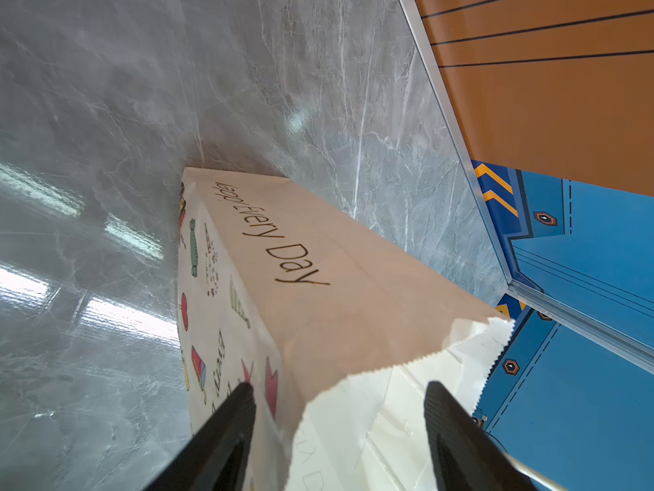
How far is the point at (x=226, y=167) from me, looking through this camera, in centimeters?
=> 29.8cm, roughly.
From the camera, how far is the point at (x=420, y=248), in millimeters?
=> Approximately 531mm.
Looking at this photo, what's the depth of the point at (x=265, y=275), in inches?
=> Looks like 5.0in.
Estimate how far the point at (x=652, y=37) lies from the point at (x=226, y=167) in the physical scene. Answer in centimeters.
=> Approximately 41.6cm.
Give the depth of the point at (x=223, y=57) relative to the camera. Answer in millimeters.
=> Close to 262mm.
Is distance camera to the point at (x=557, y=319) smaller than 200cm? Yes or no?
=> yes
